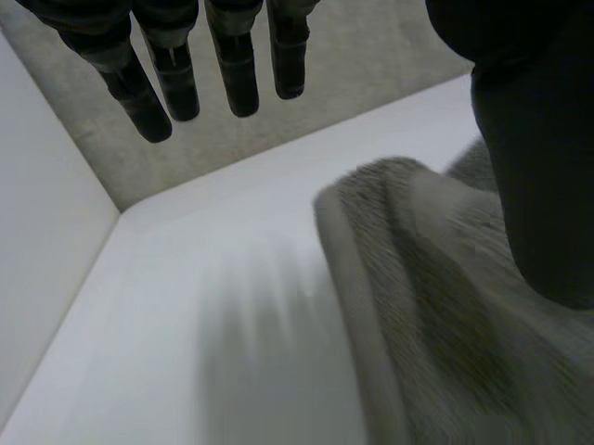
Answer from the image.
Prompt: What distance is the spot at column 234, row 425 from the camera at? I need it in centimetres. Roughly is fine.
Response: 22 cm

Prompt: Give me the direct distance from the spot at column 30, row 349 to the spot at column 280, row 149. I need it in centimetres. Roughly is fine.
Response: 45 cm

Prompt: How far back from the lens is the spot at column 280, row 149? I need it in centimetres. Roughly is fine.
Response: 64 cm

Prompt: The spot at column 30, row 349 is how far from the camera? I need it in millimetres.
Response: 338 mm

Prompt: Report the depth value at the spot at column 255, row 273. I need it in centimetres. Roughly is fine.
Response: 34 cm

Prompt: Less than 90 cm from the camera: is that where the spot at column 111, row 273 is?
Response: yep

